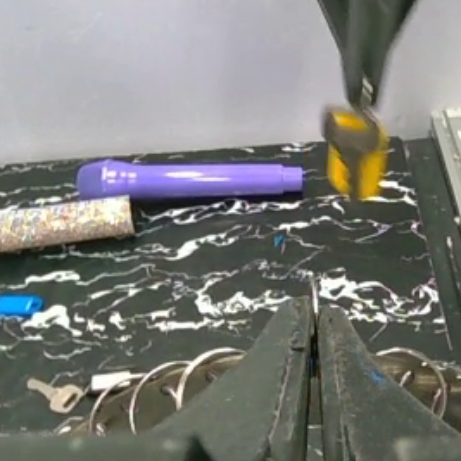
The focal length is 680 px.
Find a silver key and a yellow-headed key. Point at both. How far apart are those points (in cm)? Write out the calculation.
Silver key: at (64, 397), depth ≈ 53.1 cm
Yellow-headed key: at (356, 138), depth ≈ 25.7 cm
Gap across the image ≈ 27.2 cm
Depth gap = 53.1 - 25.7 = 27.4 cm
Distance = sqrt(gap across the image^2 + depth gap^2) = sqrt(27.2^2 + 27.4^2) = 38.6 cm
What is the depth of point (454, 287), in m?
0.612
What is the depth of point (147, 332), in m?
0.582
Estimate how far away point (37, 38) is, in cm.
73.9
